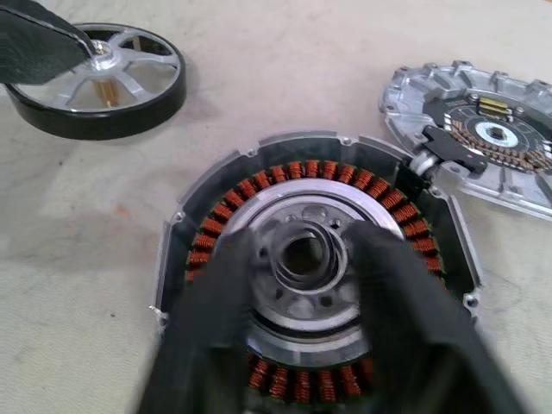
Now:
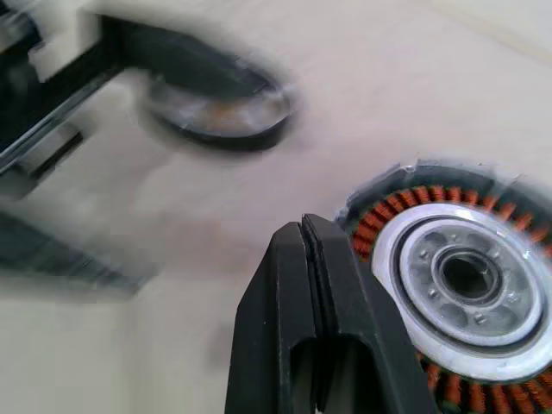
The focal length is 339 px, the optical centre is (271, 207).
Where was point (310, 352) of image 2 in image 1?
on the gripper
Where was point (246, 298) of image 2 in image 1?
on the gripper
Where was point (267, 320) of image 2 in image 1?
on the gripper
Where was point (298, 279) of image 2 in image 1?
on the gripper
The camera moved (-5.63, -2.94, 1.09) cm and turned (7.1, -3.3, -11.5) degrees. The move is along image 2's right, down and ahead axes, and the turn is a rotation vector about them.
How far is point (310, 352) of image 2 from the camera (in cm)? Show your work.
Match in image 1: it moves with the camera, so can't triangulate
Depth ≈ 5.7 cm
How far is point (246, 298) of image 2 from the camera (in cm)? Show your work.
Match in image 1: it moves with the camera, so can't triangulate
Depth ≈ 7.0 cm
